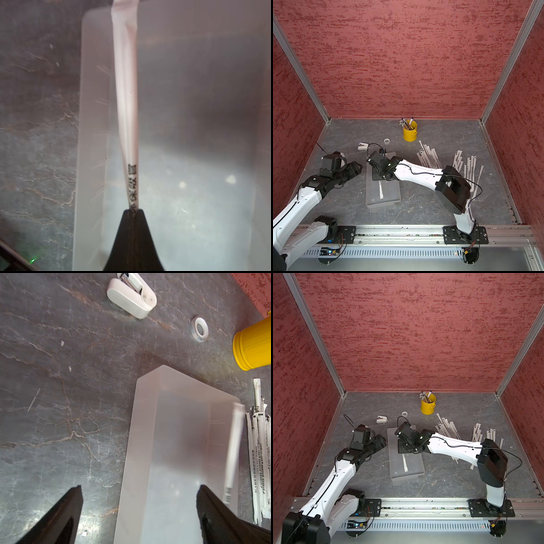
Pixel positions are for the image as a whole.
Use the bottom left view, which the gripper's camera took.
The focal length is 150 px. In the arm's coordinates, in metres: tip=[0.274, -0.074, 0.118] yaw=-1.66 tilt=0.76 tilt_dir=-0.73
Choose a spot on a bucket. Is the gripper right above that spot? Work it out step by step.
Bucket: at (263, 341)
Where the gripper would land: (94, 459)
Error right in the image ~ 0.322 m
Error up in the image ~ 0.199 m
Image right, in the arm's axes = (cos(yaw), sin(yaw)) = (cos(-1.66), sin(-1.66)) = (-0.089, -0.996)
Image up, in the arm's axes = (-sin(yaw), cos(yaw)) = (0.996, -0.089)
Move = error right * image right + error up * image up = 0.322 * (-0.089, -0.996) + 0.199 * (0.996, -0.089) = (0.170, -0.338) m
New position = tip + move = (0.274, -0.074) + (0.170, -0.338) = (0.444, -0.412) m
Distance to move = sqrt(0.170**2 + (-0.338)**2) = 0.378 m
Lined up (within 0.02 m)? 0.378 >= 0.02, so no
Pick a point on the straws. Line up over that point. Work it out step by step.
Straws: at (261, 460)
Where the gripper would land: (94, 459)
Error right in the image ~ 0.415 m
Error up in the image ~ -0.043 m
Image right, in the arm's axes = (cos(yaw), sin(yaw)) = (cos(-1.66), sin(-1.66)) = (-0.089, -0.996)
Image up, in the arm's axes = (-sin(yaw), cos(yaw)) = (0.996, -0.089)
Move = error right * image right + error up * image up = 0.415 * (-0.089, -0.996) + (-0.043) * (0.996, -0.089) = (-0.080, -0.410) m
New position = tip + move = (0.274, -0.074) + (-0.080, -0.410) = (0.194, -0.484) m
Distance to move = sqrt((-0.080)**2 + (-0.410)**2) = 0.418 m
Already lined up (within 0.02 m)? 0.418 >= 0.02, so no
